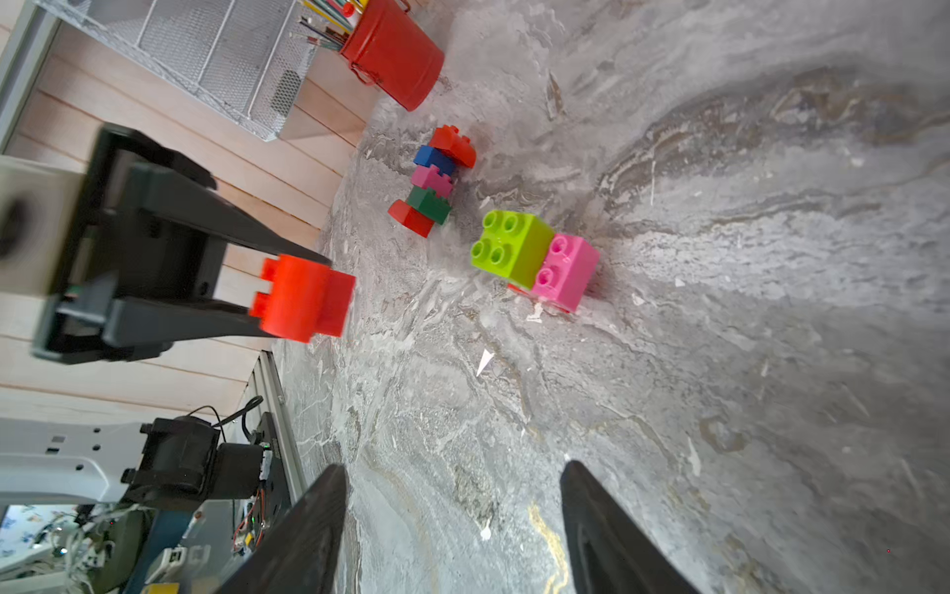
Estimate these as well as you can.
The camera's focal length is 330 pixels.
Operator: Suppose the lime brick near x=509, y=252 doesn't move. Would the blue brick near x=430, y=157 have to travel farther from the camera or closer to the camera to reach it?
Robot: closer
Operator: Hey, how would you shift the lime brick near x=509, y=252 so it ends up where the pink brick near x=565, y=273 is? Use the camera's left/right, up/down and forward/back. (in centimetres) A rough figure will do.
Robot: right by 3 centimetres, down by 1 centimetre, back by 0 centimetres
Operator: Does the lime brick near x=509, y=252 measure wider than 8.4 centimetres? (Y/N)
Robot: N
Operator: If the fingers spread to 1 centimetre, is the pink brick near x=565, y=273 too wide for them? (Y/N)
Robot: Y
